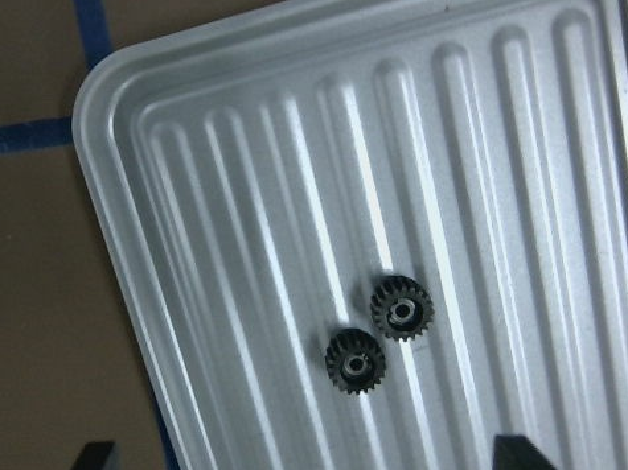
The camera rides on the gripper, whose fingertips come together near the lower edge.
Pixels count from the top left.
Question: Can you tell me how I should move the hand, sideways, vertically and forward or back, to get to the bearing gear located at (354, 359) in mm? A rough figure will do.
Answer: 24 mm to the right, 3 mm up, 67 mm forward

